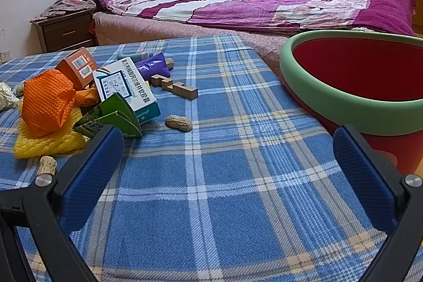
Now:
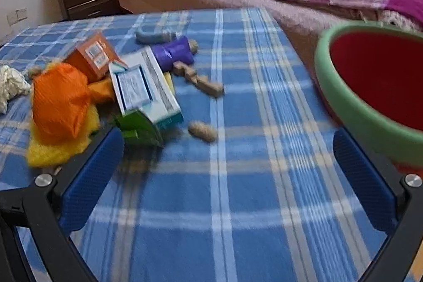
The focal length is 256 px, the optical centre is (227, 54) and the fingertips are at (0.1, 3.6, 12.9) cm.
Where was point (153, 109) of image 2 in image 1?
[132, 101]
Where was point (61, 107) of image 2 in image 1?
[49, 101]
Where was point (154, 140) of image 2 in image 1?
[133, 128]
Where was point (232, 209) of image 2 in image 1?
[207, 182]
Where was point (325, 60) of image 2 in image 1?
[288, 58]
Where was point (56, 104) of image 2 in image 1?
[44, 99]
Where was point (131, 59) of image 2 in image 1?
[113, 66]
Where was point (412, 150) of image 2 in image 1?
[379, 119]
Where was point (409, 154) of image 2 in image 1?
[377, 122]
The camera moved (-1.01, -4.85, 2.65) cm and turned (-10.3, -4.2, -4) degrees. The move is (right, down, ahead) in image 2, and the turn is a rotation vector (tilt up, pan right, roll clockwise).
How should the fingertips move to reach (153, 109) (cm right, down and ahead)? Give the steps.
Match in image 1: (132, 101)
Lens distortion: small
Corrected for the turn = (132, 101) rotated by (10.3, 4.2, 4) degrees = (153, 48)
Parallax in y = 48 - 109 = -61 px
Pixels from centre = 48 - 54 = -6 px
Depth = (focal length × move down - pixels from centre × move ahead) / parallax = (256 × (-4.85) - (-6) × 2.65) / (-61) = (-1241.6 - (-15.9)) / (-61) = -1225.7 / (-61) = 20.1 cm
Right of the camera ≈ -6.1 cm
Down from the camera ≈ 4.5 cm
Offset = (right, down, depth) - fingertips = (-6.1, 4.5, 20.1) - (0.1, 3.6, 12.9) = (-6.2, 0.9, 7.2) cm
Is that point where the fingertips would close? no
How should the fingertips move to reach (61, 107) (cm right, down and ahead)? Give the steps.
Match in image 1: (49, 101)
Lens distortion: large, but it has little effect on this depth
Corrected for the turn = (49, 101) rotated by (10.3, 4.2, 4) degrees = (76, 42)
Parallax in y = 42 - 107 = -65 px
Pixels from centre = 42 - 54 = -12 px
Depth = (focal length × move down - pixels from centre × move ahead) / parallax = (256 × (-4.85) - (-12) × 2.65) / (-65) = (-1241.6 - (-31.8)) / (-65) = -1209.8 / (-65) = 18.6 cm
Right of the camera ≈ -14.5 cm
Down from the camera ≈ 4.7 cm
Offset = (right, down, depth) - fingertips = (-14.5, 4.7, 18.6) - (0.1, 3.6, 12.9) = (-14.6, 1.1, 5.7) cm
Is that point where the fingertips would close? no
